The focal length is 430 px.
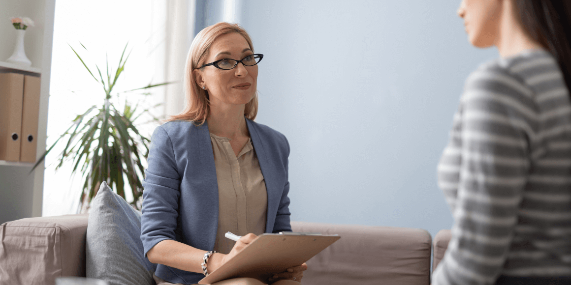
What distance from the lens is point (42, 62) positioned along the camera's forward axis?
2199mm

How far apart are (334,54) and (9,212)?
2.39 m

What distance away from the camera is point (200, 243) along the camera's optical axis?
1486 millimetres

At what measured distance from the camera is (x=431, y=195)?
2.98 m

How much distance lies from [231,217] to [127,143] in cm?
133

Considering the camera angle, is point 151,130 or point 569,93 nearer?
point 569,93

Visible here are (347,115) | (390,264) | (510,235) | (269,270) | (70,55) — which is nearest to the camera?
(510,235)

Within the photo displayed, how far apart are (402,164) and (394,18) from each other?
1072 mm

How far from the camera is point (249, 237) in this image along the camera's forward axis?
1.26 meters

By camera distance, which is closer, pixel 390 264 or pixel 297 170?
pixel 390 264

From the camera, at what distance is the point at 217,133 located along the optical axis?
1682mm

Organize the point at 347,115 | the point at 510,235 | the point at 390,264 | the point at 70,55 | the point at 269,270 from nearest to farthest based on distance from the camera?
1. the point at 510,235
2. the point at 269,270
3. the point at 390,264
4. the point at 70,55
5. the point at 347,115

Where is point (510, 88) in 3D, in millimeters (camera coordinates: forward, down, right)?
(607, -76, 314)

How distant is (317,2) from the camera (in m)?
3.48

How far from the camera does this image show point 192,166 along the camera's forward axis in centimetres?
151

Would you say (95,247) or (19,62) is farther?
(19,62)

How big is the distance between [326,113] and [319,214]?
79 centimetres

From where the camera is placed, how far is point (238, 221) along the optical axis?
1.55m

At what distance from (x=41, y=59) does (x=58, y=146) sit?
2.08 ft

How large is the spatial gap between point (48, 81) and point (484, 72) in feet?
7.21

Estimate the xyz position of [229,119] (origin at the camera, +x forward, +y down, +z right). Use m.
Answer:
(1.70, -0.09, -0.22)

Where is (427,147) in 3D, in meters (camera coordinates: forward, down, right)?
(3.02, 0.03, 0.99)

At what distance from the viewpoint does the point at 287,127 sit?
3531mm
